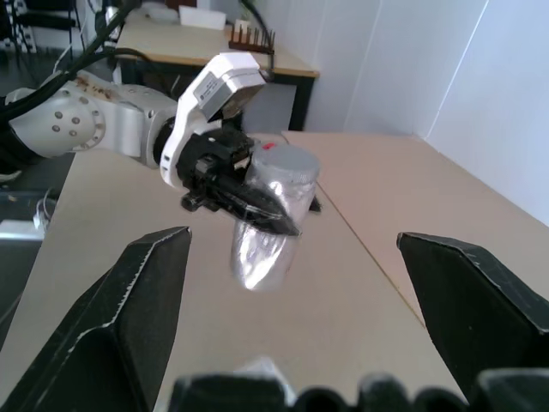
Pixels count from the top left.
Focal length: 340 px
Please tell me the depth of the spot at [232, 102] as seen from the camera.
Approximately 23.9cm.
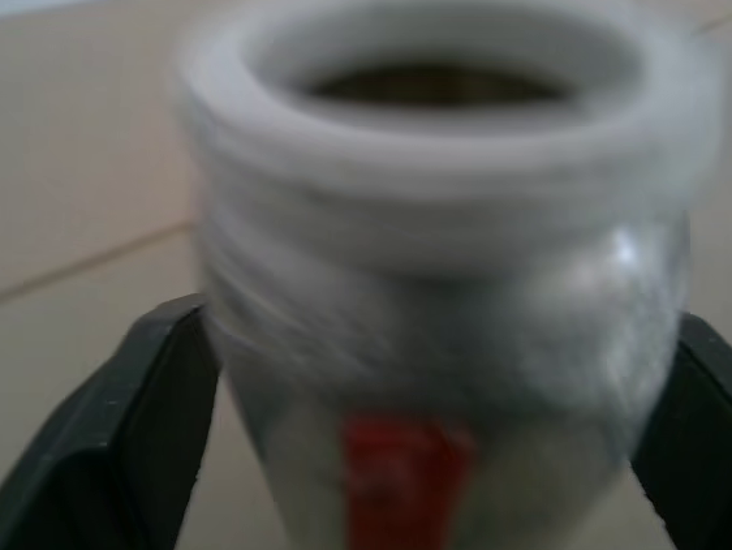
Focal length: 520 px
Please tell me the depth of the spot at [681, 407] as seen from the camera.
Approximately 7.2cm.
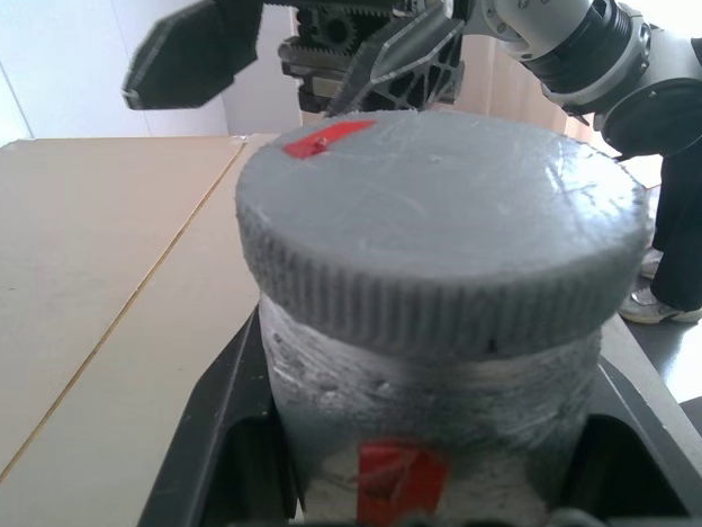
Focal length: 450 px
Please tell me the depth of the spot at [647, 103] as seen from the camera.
Approximately 25.6cm.
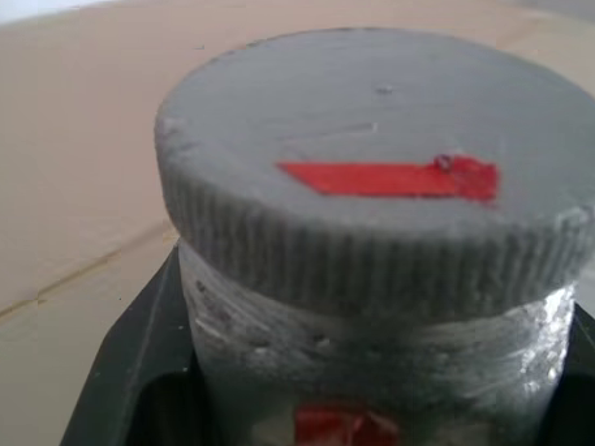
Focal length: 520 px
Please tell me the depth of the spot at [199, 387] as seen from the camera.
Approximately 6.3cm.
